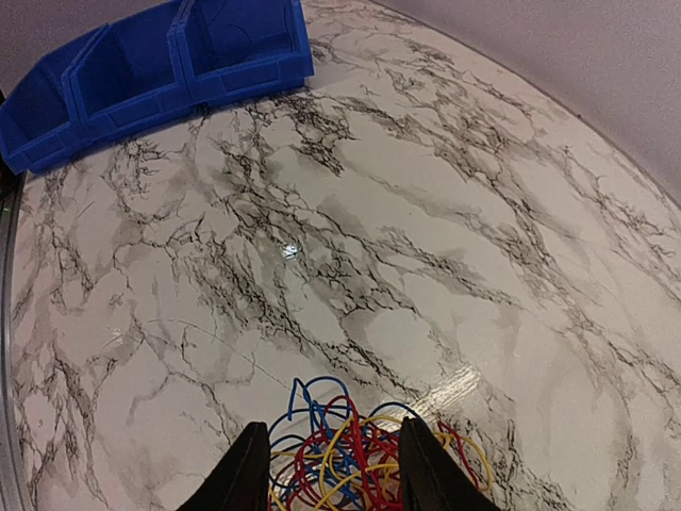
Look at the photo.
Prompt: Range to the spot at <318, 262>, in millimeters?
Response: approx. 289 mm

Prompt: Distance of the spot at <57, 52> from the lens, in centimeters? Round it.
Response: approx. 45 cm

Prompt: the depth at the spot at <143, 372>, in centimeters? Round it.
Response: approx. 25 cm

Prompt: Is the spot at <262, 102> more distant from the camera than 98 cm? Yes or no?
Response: no

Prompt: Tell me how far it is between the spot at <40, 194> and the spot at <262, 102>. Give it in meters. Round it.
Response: approx. 0.33 m

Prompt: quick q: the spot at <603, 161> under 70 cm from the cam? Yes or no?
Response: yes

